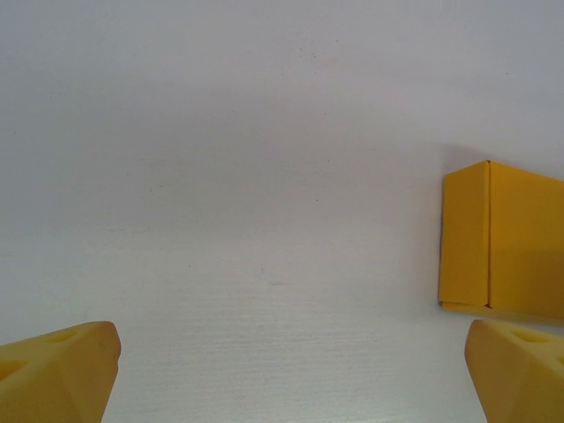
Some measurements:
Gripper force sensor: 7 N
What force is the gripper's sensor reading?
7 N
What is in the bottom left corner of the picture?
A yellow gripper finger
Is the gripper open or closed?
It is open.
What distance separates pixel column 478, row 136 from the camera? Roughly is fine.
Around 303 millimeters.
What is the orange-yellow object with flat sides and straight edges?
It looks like a small box or block.
